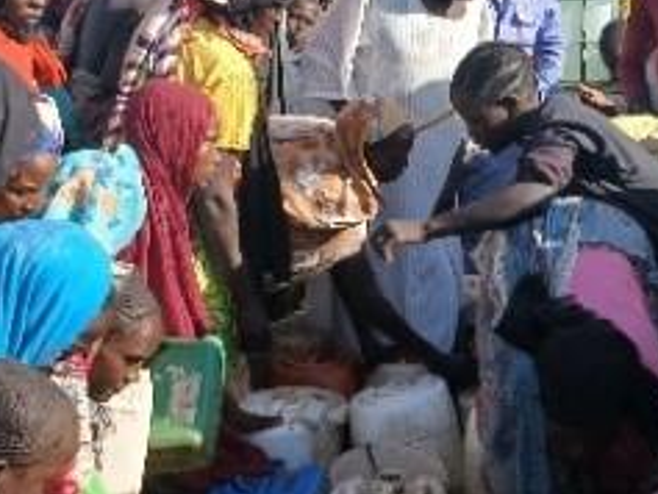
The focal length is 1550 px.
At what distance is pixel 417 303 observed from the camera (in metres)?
5.38

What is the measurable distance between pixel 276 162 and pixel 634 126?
1.20 meters

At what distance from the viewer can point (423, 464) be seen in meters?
4.55

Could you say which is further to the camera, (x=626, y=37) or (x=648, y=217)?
(x=626, y=37)

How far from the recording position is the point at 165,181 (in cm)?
472

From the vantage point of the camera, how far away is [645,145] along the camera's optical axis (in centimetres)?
443

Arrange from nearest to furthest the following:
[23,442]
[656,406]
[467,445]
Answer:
1. [23,442]
2. [656,406]
3. [467,445]

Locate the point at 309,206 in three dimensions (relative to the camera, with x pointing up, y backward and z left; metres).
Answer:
(0.13, -5.11, 0.06)

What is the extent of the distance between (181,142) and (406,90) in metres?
1.12

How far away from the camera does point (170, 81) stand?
4.83 meters

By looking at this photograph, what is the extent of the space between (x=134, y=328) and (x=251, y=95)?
175 cm

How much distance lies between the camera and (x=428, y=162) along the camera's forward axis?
5.54m

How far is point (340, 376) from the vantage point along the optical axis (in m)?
5.15

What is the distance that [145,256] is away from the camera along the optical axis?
15.4 ft

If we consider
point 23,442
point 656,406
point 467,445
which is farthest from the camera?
point 467,445

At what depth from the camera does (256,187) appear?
201 inches

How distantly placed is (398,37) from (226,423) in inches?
65.0

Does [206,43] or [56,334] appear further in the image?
[206,43]

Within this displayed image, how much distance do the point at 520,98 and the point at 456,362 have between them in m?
1.18

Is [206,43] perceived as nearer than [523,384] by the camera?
No

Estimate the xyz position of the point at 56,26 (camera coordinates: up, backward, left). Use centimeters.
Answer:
(101, -728, 123)

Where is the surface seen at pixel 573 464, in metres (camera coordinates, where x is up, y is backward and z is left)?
(-0.53, -3.72, -0.59)

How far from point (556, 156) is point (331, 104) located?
1.84 metres
